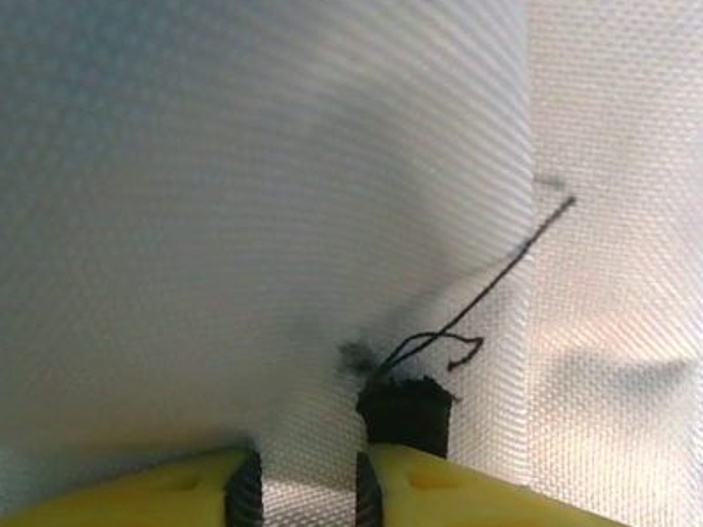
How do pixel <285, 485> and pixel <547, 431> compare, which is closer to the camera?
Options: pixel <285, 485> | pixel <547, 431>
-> pixel <285, 485>
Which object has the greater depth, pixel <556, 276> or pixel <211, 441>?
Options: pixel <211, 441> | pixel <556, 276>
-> pixel <556, 276>
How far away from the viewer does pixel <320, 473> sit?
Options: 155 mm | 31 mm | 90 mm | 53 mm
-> 90 mm
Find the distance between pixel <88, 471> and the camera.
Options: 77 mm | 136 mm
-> 77 mm
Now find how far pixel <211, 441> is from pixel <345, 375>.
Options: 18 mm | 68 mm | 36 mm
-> 18 mm
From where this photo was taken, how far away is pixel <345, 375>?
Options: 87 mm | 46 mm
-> 87 mm
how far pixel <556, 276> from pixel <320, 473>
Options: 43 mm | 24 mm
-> 43 mm
